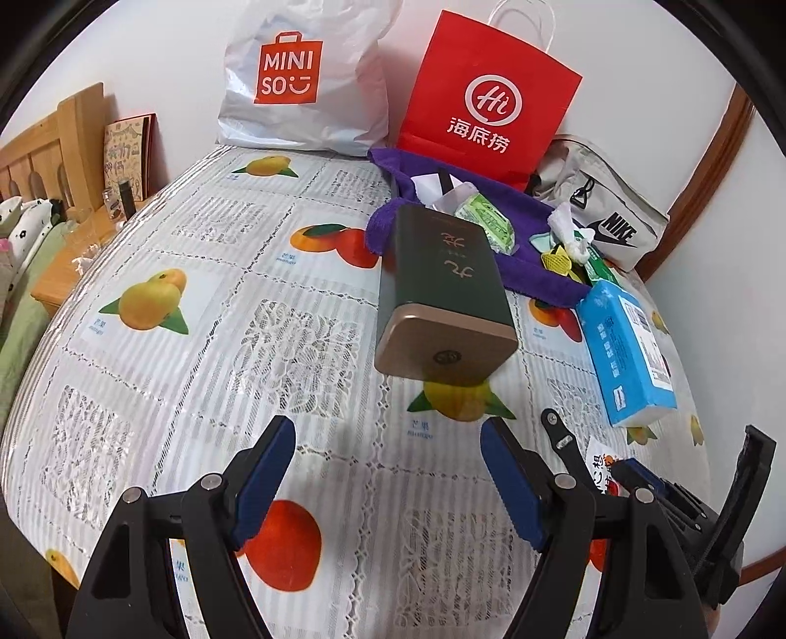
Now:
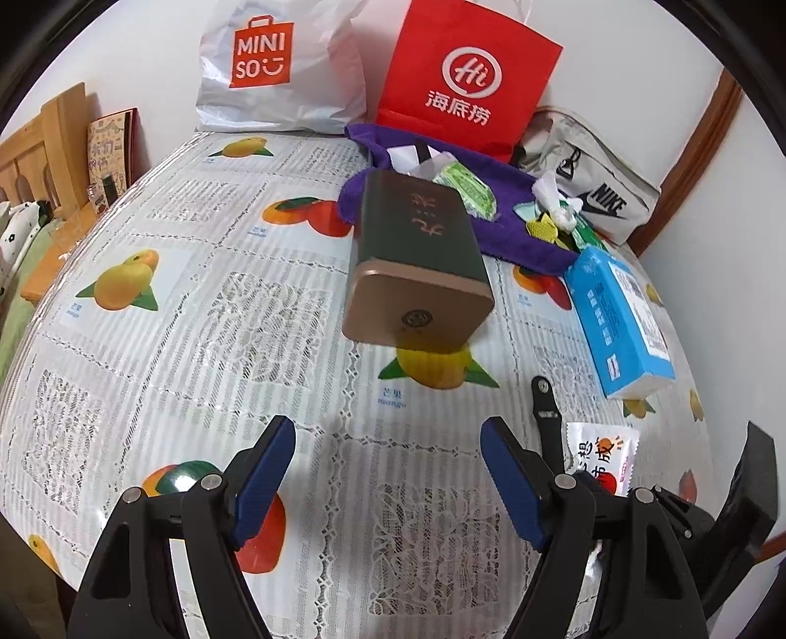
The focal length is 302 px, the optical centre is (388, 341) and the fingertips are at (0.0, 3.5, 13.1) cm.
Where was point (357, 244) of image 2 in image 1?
[392, 283]
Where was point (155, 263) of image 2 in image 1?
[183, 283]
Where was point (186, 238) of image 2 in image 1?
[214, 260]
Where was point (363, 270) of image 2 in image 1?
[401, 314]
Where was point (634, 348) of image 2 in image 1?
[640, 380]
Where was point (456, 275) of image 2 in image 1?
[486, 320]
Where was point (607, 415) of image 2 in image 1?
[612, 442]
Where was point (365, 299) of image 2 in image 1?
[400, 338]
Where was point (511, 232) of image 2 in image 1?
[529, 267]
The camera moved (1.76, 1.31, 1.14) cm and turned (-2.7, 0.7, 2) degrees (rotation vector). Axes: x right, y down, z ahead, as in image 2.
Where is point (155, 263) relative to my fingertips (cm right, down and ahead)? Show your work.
In image 1: (183, 283)
Lens distortion: too large to triangulate
Depth ≈ 18.0 cm
Right of the camera ≈ -18.3 cm
Down from the camera ≈ -6.2 cm
From the fingertips = (right, down, depth) - fingertips = (-18.3, -6.2, 18.0) - (0.0, 3.5, 13.1) = (-18.3, -9.7, 4.9) cm
Between the fingers? no
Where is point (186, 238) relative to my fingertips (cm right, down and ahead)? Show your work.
In image 1: (214, 260)
Lens distortion: too large to triangulate
Depth ≈ 20.0 cm
Right of the camera ≈ -16.8 cm
Down from the camera ≈ -8.6 cm
From the fingertips = (right, down, depth) - fingertips = (-16.8, -8.6, 20.0) - (0.0, 3.5, 13.1) = (-16.8, -12.1, 6.9) cm
Between the fingers? no
